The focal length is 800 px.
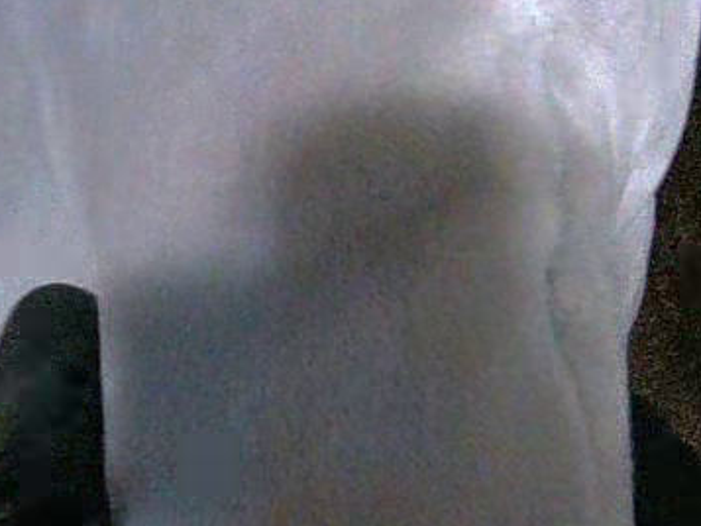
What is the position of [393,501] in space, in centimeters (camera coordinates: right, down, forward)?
(0.3, 1.7, 5.8)

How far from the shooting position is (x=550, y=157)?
0.219 feet

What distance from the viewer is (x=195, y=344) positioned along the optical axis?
2.52 inches

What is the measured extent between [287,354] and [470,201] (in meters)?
0.018

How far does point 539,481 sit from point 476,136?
27 mm

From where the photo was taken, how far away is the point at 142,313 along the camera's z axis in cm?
6.6

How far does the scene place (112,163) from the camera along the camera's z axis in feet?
0.235

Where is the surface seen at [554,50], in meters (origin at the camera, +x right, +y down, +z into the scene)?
(0.018, -0.019, 0.073)

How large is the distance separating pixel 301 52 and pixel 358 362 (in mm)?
27

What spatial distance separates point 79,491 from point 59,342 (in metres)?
0.013

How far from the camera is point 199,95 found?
0.069m

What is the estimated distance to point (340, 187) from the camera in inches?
2.52

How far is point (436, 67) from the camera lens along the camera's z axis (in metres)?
0.067

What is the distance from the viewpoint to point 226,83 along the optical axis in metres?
0.068

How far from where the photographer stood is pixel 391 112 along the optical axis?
0.065 m

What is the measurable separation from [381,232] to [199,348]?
0.017m

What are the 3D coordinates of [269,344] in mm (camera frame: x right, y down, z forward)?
(-6, 6, 63)
